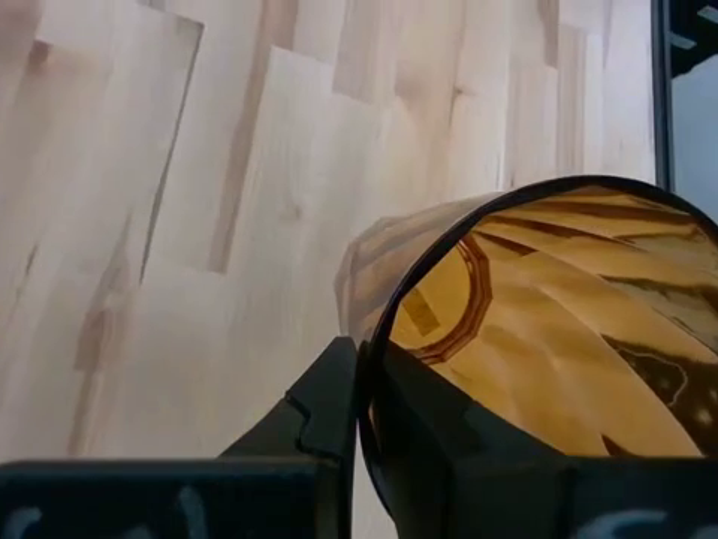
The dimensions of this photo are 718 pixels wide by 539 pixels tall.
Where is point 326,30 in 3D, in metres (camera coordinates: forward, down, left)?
(0.331, -0.163, 0.022)

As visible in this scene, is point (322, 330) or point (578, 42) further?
point (578, 42)

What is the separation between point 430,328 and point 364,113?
0.699 feet

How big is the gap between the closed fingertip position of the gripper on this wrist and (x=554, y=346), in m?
0.063

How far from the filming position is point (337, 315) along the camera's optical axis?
0.949ft

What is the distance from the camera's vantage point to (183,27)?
292 millimetres

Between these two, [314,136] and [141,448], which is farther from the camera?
[314,136]

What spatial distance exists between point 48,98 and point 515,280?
0.263 m

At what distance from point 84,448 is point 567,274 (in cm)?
23.0

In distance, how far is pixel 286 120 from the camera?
0.305 metres

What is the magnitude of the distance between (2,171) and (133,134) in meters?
0.070

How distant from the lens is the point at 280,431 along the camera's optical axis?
64 mm

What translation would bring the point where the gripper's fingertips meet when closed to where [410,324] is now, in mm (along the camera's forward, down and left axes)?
(44, -3, -15)

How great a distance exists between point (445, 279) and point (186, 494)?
0.407ft

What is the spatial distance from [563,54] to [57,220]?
39.1 cm

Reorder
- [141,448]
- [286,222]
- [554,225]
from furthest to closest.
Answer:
[286,222] > [141,448] > [554,225]

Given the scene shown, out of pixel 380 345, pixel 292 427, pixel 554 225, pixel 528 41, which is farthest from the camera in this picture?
pixel 528 41

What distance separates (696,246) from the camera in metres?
0.112

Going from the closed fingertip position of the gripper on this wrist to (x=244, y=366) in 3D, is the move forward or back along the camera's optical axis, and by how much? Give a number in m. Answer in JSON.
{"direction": "forward", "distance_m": 0.155}

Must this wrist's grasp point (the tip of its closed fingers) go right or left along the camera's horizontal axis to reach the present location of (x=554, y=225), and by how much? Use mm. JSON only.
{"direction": "right", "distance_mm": 48}

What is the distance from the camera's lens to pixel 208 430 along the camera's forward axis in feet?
0.821

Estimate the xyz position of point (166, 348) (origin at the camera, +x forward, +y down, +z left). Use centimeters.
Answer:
(25.1, 4.2, 10.3)

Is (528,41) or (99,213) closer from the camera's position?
(99,213)

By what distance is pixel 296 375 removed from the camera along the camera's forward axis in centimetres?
27.4

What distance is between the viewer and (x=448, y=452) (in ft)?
0.198

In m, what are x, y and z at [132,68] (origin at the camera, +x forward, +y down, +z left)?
(0.276, -0.119, 0.134)

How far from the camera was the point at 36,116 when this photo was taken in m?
0.250
